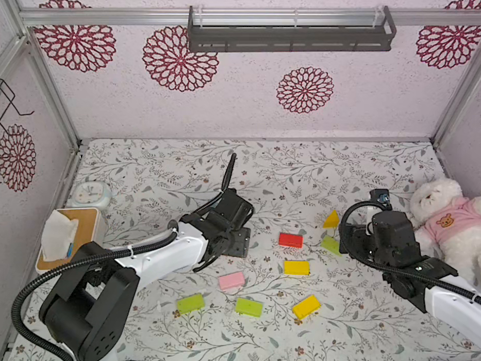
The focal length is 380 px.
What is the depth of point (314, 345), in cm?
84.0
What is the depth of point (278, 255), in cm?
98.1
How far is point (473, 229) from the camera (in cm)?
91.5
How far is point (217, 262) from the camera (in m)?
0.968
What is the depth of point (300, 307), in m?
0.892
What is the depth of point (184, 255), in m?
0.609
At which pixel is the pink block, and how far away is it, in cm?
(231, 280), 92.9 cm
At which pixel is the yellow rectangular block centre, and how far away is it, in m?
(290, 267), 0.965 m
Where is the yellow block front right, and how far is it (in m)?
(308, 306), 0.893 m
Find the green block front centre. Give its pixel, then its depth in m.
(244, 306), 0.894 m
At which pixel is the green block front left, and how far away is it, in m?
(196, 301), 0.904 m
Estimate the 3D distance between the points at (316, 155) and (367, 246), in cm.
49.6
